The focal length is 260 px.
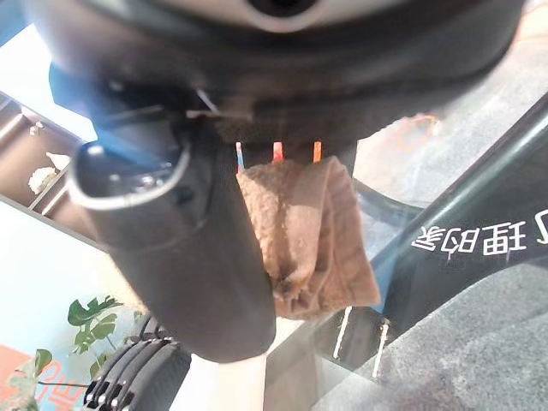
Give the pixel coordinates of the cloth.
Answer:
(305, 232)

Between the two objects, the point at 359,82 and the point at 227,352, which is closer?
the point at 359,82

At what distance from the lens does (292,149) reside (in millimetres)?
89

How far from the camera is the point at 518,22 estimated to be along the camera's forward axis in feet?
0.150

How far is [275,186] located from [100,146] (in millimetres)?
51

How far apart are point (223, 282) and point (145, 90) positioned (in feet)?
0.150

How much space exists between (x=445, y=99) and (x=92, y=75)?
0.222ft

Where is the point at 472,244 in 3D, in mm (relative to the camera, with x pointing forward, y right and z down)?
(215, 167, 23)

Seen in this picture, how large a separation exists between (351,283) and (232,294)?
0.049m

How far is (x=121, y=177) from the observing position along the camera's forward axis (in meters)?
0.051

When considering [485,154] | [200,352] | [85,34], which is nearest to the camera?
[85,34]

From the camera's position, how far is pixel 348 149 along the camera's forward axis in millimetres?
96

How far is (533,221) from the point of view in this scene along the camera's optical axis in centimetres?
19.2

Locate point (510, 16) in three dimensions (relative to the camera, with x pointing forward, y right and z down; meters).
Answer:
(0.043, 0.041, -0.035)

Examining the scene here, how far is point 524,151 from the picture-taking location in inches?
8.84

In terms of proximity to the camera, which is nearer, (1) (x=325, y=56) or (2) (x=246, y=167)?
(1) (x=325, y=56)

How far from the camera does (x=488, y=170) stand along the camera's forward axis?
24.0cm

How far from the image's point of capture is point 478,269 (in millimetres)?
209
